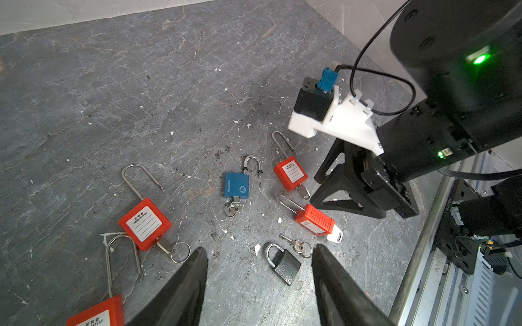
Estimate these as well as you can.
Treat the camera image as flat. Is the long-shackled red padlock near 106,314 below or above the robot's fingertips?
below
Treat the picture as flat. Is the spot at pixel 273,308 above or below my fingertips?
below
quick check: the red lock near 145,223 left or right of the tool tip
left
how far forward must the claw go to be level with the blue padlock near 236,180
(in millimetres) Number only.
173
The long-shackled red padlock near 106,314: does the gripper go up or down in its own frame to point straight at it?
down
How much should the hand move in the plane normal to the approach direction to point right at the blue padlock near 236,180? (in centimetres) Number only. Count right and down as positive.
(-3.3, 7.0)
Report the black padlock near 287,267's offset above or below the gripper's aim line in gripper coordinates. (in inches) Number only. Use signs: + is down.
5.9
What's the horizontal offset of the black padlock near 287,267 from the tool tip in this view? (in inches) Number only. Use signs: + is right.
1.5
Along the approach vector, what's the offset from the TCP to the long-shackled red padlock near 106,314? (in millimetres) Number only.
36
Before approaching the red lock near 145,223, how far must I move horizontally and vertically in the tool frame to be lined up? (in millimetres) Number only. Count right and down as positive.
(-136, 80)
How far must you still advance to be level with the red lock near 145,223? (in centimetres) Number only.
10.3
